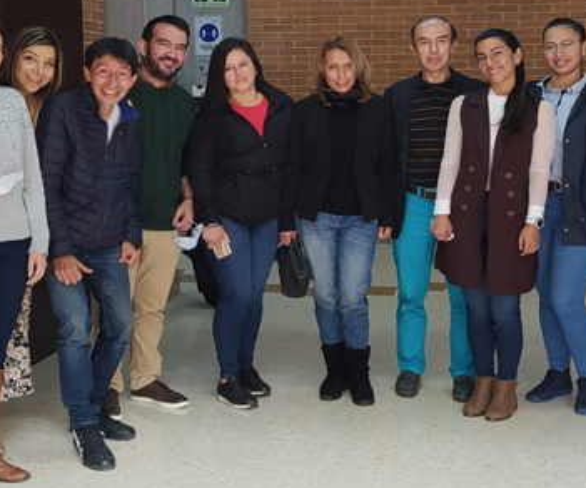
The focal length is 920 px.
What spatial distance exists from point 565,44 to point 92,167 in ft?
6.73

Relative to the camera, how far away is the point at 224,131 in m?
3.94

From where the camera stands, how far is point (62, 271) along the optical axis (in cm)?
350

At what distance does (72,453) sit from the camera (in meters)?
3.74

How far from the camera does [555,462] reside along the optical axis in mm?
3683

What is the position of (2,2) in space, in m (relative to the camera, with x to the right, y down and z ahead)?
(-1.44, -1.20, 4.43)

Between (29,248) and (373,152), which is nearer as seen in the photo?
(29,248)

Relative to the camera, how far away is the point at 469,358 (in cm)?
448

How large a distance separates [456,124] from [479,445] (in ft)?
4.35

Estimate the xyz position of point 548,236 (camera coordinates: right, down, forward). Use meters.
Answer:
(1.11, -0.04, 4.06)

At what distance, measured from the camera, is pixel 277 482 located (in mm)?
3503

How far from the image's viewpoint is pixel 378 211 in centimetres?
406

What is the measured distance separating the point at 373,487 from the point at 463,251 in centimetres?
107

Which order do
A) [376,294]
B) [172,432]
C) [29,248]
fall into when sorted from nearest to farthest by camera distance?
[29,248] → [172,432] → [376,294]

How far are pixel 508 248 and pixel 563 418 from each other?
2.75 feet

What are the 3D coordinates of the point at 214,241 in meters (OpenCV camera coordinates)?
(-0.34, -0.01, 3.98)

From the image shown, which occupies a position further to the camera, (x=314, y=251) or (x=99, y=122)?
(x=314, y=251)

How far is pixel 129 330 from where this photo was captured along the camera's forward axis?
3872 millimetres

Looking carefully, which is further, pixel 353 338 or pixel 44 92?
pixel 353 338

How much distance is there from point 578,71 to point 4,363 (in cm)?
270

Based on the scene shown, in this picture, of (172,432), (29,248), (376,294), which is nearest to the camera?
(29,248)

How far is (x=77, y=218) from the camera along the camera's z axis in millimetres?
3565

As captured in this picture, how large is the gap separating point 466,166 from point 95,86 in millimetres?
1573
